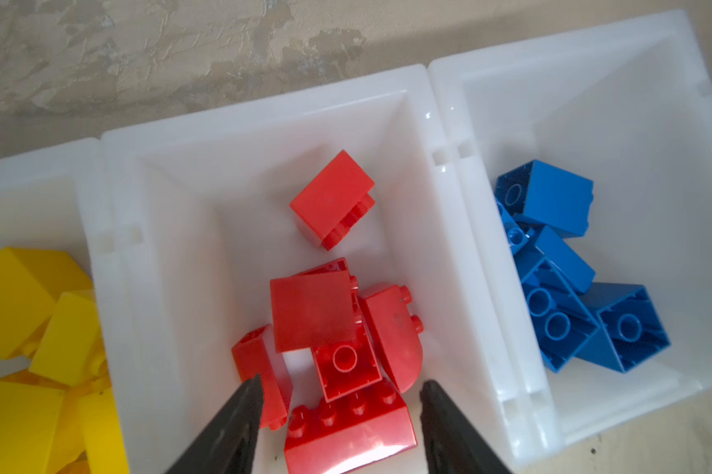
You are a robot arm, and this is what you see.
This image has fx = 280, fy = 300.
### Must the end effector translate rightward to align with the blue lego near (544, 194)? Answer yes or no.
Yes.

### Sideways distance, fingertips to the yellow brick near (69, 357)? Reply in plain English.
The horizontal offset in the image from the tool tip to the yellow brick near (69, 357) is 4.6 inches left.

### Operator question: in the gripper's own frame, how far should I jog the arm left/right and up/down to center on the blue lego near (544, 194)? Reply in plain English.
In the gripper frame, pointing the fingers straight at the blue lego near (544, 194) calls for a shift of 4.4 inches right and 1.6 inches up.

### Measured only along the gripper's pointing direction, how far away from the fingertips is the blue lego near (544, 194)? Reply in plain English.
Ignoring sideways offset, the blue lego near (544, 194) is ahead of the fingertips along the approach axis by 3.4 inches.

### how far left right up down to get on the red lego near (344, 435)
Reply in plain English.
The lateral and vertical move bringing the gripper in line with the red lego near (344, 435) is 0.0 inches left and 2.0 inches down.

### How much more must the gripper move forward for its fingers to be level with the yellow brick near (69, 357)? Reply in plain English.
Counting only the direction the gripper points, the yellow brick near (69, 357) is ahead of the jaw tips by 0.8 inches.

